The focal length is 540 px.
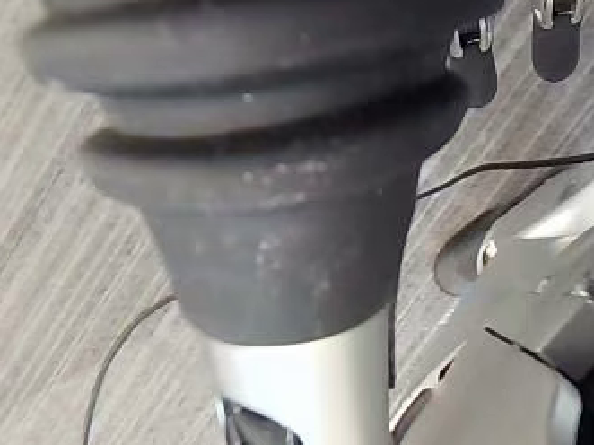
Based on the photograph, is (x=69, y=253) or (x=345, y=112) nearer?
(x=345, y=112)

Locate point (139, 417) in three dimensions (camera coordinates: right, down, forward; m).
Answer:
(-0.209, 0.263, 0.759)

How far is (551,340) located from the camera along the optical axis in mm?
196

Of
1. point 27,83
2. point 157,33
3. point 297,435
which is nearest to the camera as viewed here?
point 157,33

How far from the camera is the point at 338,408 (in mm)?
69

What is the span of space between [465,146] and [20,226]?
0.594 meters

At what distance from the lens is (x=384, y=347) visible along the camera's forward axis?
2.72 inches

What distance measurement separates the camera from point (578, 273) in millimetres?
167

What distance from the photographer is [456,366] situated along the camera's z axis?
155mm

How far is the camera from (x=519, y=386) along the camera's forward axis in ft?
0.411

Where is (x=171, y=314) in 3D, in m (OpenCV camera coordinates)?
(-0.163, 0.123, 0.738)

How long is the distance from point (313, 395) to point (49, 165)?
30.12 inches

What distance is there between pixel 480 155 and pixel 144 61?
0.619 meters

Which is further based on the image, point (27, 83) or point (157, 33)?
point (27, 83)

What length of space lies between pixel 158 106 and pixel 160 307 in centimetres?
71.9

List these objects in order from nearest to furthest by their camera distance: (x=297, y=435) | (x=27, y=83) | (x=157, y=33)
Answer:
(x=157, y=33), (x=297, y=435), (x=27, y=83)

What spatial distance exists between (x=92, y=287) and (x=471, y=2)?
76.8 centimetres

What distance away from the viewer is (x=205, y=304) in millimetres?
62

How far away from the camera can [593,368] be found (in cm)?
17.8

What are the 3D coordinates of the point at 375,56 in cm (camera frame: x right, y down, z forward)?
(0.7, -1.5, 4.8)

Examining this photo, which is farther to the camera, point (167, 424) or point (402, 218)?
point (167, 424)

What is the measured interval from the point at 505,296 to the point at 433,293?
49.2 centimetres

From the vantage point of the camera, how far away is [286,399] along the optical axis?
0.221 ft
